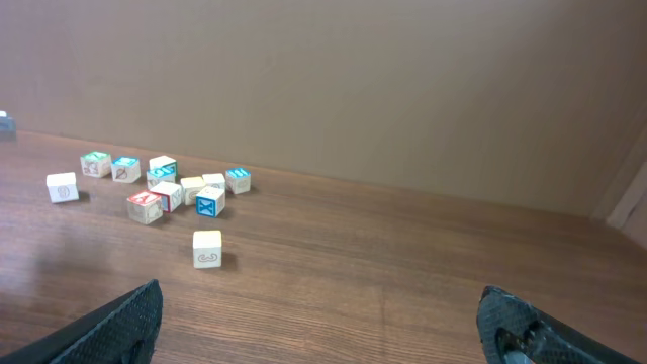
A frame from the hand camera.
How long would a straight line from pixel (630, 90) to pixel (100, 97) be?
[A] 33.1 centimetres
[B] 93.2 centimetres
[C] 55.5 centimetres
B
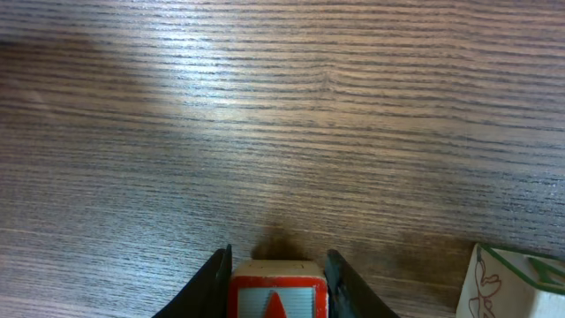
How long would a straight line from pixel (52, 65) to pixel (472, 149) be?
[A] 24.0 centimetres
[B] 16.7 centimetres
B
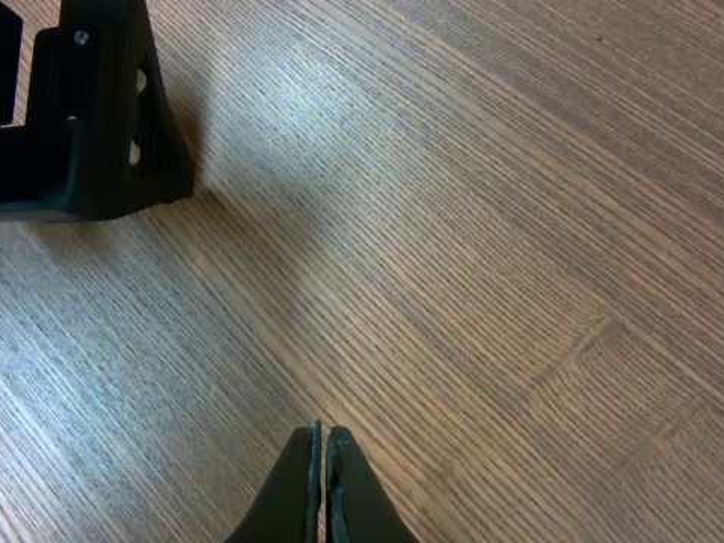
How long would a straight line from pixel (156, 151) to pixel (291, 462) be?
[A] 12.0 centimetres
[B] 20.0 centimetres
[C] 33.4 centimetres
A
